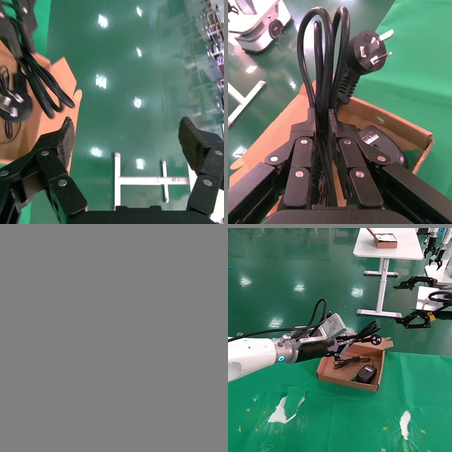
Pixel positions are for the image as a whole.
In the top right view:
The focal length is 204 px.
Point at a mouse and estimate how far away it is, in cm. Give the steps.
Position in the image: (384, 145)
Edges: (363, 129), (405, 160)
Size in pixels = √((405 − 363)² + (160 − 129)²) = 52 px
Actual size ≈ 7.7 cm
Distance = focal length × actual size ÷ size in pixels = 204 × 7.7 ÷ 52 = 30.2 cm
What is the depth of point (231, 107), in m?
1.74
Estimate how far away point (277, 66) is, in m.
1.84
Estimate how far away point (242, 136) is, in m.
1.53
